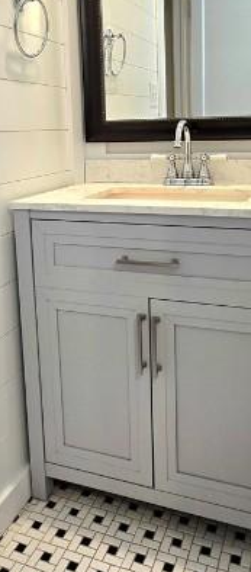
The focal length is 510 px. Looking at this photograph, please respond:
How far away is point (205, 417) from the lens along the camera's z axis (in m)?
1.40

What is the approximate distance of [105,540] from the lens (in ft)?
5.07

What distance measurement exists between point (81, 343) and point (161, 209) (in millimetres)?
479

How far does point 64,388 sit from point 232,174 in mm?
860

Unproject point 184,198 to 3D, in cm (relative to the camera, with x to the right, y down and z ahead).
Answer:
(20, -29, 164)

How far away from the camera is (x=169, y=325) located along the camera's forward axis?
4.48ft

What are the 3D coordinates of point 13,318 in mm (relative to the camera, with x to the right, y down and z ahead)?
(-335, 90, 1570)

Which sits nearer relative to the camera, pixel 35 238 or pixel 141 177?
pixel 35 238

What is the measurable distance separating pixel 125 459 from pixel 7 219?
77 cm

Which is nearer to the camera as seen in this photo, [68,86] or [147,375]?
[147,375]

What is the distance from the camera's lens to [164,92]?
167 centimetres

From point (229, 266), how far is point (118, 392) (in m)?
0.51

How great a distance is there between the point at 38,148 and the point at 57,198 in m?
0.23

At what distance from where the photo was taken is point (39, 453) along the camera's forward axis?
167 centimetres

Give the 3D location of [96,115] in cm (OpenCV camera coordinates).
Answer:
(-11, -62, 177)

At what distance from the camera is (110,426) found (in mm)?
1532

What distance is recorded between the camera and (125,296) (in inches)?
54.8

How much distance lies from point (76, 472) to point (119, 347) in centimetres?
45

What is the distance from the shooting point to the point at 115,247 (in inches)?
53.6

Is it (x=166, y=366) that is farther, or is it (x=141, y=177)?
(x=141, y=177)

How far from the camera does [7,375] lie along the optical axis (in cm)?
157
